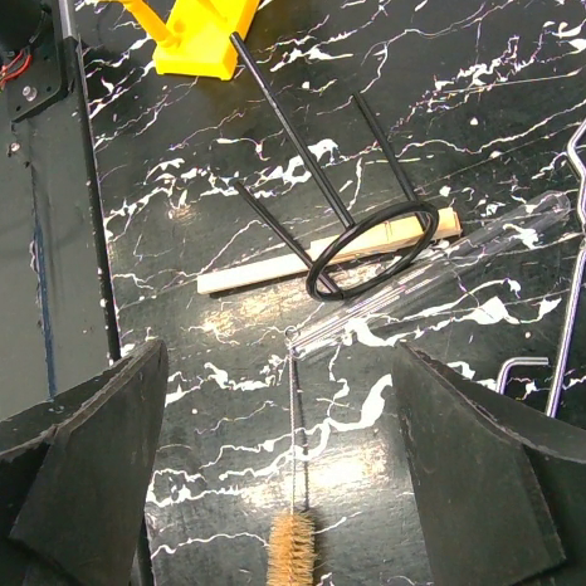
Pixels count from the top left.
[request] If this photo were flipped vertically, top to bottom, would the tan-bristled brush at (292, 547) be on the right or left side of the wooden stick at (395, 234)?
[reply] Left
[request] From this camera angle, which side of the tan-bristled brush at (292, 547) should you search to find the wooden stick at (395, 234): left or right?
[reply] Right
